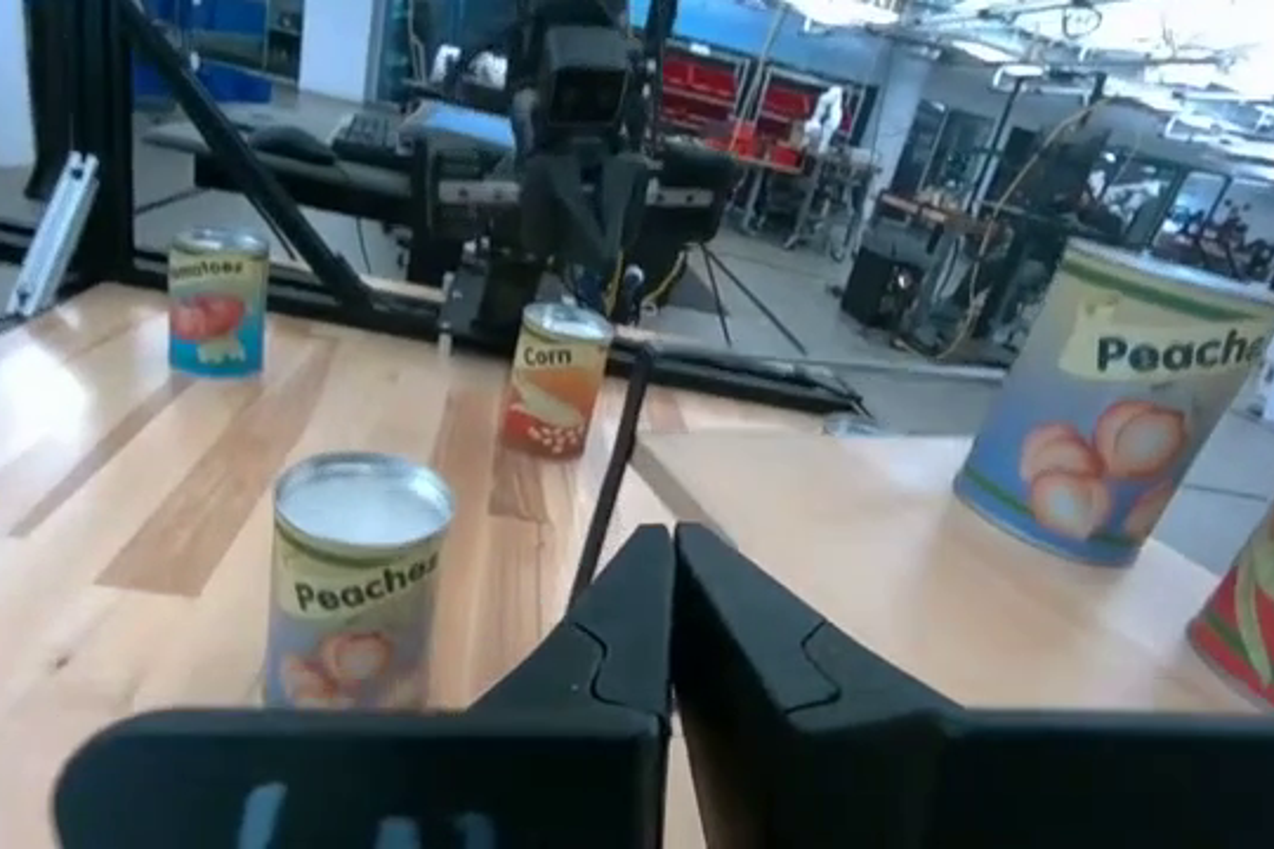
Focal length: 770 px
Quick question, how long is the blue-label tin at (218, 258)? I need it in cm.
approximately 10.4 cm
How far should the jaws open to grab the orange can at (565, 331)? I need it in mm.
approximately 62 mm
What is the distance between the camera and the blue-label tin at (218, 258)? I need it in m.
approximately 0.530 m
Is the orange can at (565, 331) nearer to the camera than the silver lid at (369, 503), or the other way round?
the silver lid
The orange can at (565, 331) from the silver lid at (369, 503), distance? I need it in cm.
approximately 26.9 cm
